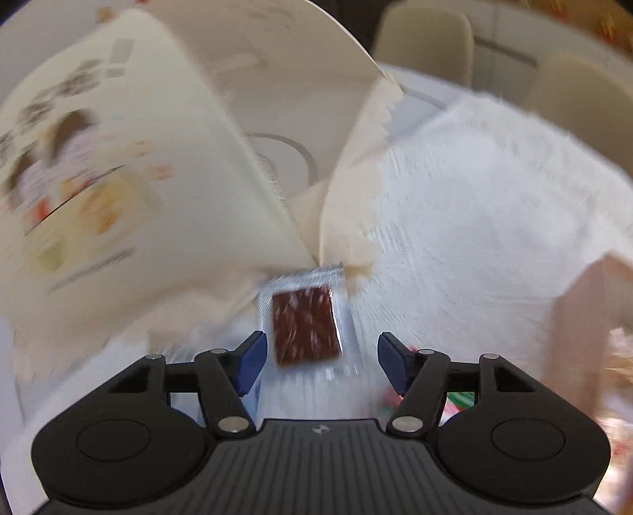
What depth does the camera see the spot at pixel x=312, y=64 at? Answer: 43 cm
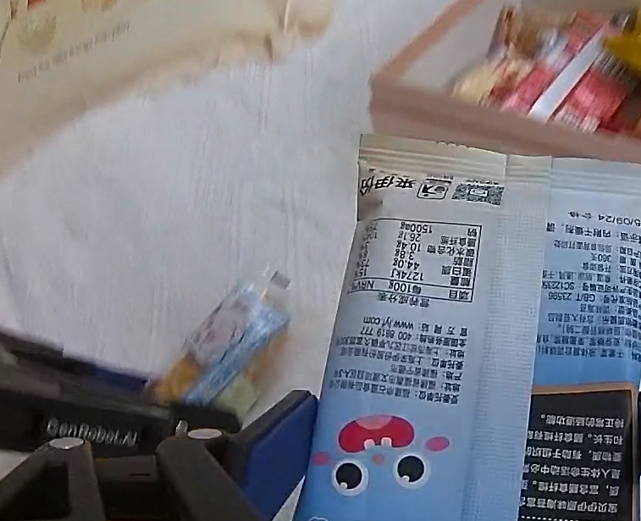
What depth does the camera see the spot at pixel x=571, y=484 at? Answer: 11 cm
